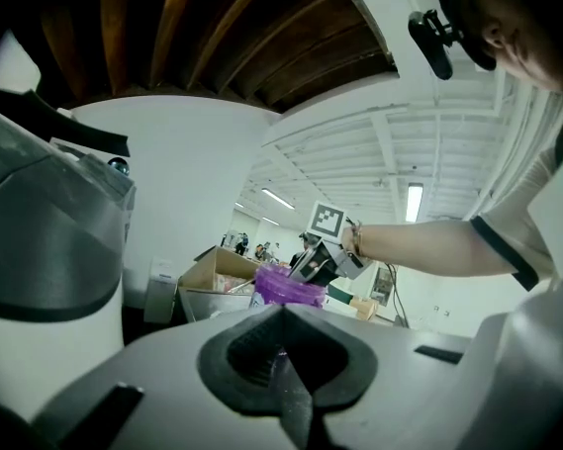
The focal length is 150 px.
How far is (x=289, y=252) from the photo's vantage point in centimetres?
550.7

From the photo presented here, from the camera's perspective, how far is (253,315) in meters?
0.085

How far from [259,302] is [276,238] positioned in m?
5.491

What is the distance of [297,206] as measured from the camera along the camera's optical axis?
14.702ft

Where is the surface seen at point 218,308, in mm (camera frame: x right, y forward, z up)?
(-171, 351, -223)

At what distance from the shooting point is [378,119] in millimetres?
1093

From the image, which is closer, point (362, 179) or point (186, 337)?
point (186, 337)

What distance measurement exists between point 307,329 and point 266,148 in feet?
8.719

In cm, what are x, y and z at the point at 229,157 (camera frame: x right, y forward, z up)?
(-48.5, 129.0, 63.1)

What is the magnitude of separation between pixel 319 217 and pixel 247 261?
90.7 centimetres

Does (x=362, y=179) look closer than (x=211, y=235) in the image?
No

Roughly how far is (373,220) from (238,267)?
3.821 meters

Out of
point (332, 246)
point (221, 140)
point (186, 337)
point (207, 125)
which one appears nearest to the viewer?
point (186, 337)

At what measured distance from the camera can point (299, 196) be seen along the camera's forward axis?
3.933 m

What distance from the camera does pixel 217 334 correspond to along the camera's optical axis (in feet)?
0.201

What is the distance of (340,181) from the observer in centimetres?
268.4

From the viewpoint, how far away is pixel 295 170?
2.796 m

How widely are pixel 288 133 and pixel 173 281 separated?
186.3cm

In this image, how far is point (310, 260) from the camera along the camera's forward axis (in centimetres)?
26.9

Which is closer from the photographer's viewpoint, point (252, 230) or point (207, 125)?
point (207, 125)

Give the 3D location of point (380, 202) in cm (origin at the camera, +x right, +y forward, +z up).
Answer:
(203.8, 275.2, 48.6)

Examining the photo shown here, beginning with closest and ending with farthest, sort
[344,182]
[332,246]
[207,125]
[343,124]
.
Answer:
[332,246] → [207,125] → [343,124] → [344,182]

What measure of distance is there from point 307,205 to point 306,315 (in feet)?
13.961
